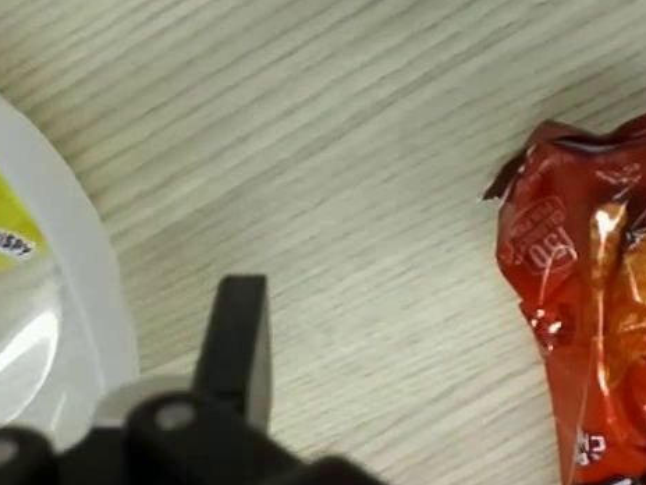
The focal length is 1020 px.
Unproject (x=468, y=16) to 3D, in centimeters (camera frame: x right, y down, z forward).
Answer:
(4.0, -6.2, 27.7)

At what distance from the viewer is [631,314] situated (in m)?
0.246

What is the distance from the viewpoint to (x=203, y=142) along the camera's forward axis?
0.970 feet

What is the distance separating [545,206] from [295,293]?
81mm

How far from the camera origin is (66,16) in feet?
0.957

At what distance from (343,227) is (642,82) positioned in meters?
0.093

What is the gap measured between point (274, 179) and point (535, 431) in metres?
0.108

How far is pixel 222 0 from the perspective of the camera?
28.5 centimetres

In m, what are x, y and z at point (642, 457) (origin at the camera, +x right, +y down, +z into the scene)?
(0.078, 0.052, 0.249)

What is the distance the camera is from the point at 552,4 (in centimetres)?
27.4

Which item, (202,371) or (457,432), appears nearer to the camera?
(202,371)

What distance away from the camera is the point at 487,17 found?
10.88 inches

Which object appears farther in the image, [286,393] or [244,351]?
[286,393]

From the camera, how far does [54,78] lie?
29.7 centimetres

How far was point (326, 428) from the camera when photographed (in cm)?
31.3

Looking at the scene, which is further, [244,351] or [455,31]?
[455,31]

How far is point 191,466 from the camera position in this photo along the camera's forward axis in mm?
108

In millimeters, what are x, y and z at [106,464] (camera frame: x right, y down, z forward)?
(-24, 25, 117)

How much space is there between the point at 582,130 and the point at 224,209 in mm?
105

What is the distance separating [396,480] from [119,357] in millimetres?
109

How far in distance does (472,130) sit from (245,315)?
158 mm
